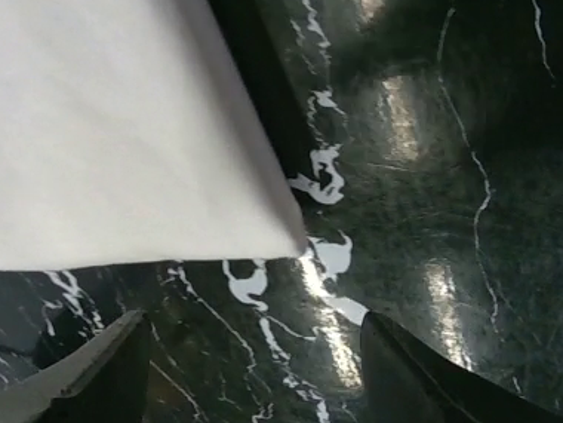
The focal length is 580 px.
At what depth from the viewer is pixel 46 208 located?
21.3cm

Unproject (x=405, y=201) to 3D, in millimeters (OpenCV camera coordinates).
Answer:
(36, -3, 174)

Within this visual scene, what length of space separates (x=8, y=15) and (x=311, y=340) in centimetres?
16.0

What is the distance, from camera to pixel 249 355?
0.268 meters

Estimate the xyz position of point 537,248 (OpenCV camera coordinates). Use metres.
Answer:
(0.071, 0.010, 0.163)

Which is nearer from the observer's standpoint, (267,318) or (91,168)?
(91,168)

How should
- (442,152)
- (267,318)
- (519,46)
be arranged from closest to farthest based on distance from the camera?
(519,46) < (442,152) < (267,318)

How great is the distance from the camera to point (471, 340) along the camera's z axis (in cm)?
19.7

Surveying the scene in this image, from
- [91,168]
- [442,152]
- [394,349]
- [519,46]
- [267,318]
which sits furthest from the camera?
[267,318]

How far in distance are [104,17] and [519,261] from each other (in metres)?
0.133

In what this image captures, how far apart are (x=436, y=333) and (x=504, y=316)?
1.04 inches

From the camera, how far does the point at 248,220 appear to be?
0.174 metres

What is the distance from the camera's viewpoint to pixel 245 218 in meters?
0.175

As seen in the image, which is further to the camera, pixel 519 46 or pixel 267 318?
pixel 267 318

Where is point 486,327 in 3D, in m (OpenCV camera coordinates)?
(0.067, 0.038, 0.190)

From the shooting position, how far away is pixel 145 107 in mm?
162

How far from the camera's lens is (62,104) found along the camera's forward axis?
176mm

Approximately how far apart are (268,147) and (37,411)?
0.111 metres

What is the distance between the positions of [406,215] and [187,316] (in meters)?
0.135

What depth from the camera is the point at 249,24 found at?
161 millimetres

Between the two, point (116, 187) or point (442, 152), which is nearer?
point (442, 152)

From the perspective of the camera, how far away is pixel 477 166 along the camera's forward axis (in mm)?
156
